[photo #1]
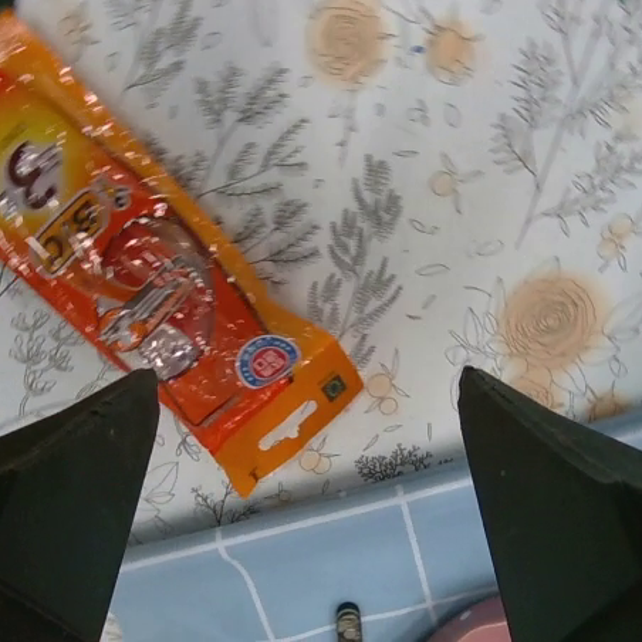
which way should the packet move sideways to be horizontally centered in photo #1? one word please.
Right
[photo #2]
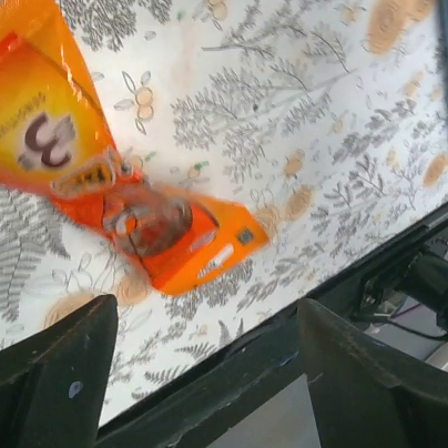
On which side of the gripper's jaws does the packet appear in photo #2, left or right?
Left
